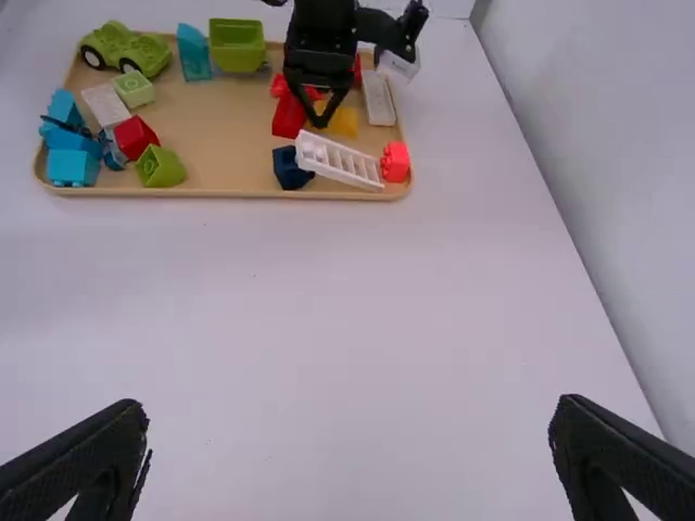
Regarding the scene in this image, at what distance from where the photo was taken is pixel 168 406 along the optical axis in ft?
1.046

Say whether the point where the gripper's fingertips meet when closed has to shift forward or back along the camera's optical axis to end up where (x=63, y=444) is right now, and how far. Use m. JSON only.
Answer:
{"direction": "back", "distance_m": 0.024}

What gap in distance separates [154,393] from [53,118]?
0.273 metres

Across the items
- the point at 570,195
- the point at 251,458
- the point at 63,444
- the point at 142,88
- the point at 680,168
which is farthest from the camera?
the point at 570,195

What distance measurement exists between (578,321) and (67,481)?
0.444 m

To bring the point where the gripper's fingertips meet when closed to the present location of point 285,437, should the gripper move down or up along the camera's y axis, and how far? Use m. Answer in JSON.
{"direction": "down", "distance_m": 0.095}

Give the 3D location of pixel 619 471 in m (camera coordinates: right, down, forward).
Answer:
(0.046, 0.035, 0.072)

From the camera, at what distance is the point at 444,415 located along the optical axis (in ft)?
1.142

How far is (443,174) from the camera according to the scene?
501 millimetres

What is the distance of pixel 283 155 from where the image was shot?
426mm

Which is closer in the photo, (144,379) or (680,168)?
(144,379)

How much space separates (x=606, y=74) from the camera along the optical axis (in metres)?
0.459

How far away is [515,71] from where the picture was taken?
24.56 inches

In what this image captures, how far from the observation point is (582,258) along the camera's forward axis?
0.490 meters

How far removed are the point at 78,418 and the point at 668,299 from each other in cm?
50.5

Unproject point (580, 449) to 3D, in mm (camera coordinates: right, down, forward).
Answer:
(46, 37, 84)

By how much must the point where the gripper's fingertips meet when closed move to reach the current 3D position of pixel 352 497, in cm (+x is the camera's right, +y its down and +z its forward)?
(0.2, 13.3, 21.0)

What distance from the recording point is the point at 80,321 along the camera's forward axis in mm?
342

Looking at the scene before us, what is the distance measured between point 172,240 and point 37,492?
1.174ft

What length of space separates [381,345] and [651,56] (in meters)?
0.380

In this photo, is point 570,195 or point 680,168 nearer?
point 680,168

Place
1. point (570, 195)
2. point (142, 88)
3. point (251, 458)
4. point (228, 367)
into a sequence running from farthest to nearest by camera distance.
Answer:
point (570, 195) > point (142, 88) > point (228, 367) > point (251, 458)

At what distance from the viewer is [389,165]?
456 mm

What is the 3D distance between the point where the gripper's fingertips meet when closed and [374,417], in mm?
259

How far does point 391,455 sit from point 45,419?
25.3cm

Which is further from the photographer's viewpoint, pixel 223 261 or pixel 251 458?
pixel 223 261

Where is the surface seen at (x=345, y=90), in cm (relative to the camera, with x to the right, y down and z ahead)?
(-0.3, -17.5, 42.5)
